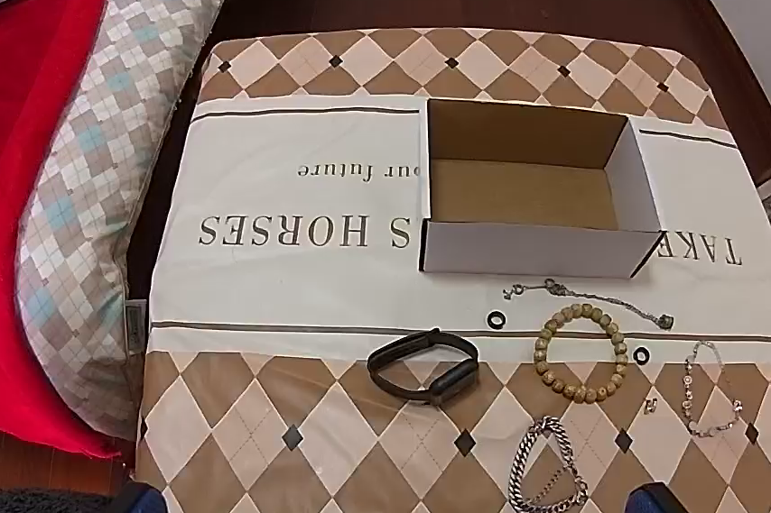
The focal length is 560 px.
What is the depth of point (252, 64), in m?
0.530
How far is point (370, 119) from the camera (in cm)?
49.5
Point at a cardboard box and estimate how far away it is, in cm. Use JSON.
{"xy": [522, 190], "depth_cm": 46.1}
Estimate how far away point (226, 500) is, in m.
0.360
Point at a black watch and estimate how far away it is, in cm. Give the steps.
Location: (461, 378)
Opposite edges: (381, 389), (475, 347)
Size in the image = sqrt((475 - 381)^2 + (389 - 347)^2) = 103 px
Real size: about 7.4 cm
Distance = focal length * real size / size in the image = 560 * 7.4 / 103 = 40.2 cm
